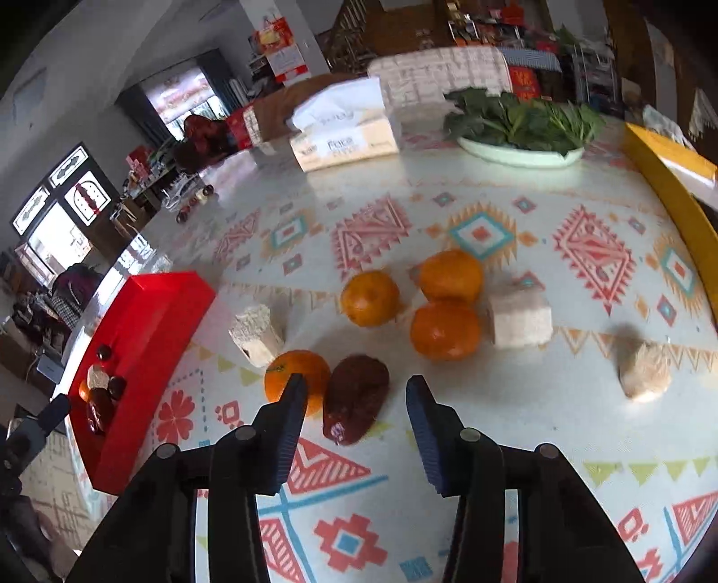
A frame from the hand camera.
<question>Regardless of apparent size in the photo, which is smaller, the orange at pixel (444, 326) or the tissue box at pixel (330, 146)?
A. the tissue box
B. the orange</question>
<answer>B.</answer>
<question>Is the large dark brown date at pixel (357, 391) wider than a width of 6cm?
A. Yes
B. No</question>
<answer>B.</answer>
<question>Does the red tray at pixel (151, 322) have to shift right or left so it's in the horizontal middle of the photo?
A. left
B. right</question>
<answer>B.</answer>
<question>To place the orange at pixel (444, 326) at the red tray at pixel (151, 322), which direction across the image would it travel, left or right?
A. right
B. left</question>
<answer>B.</answer>
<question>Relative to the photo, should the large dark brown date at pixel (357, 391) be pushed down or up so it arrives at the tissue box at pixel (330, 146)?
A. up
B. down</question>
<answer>A.</answer>
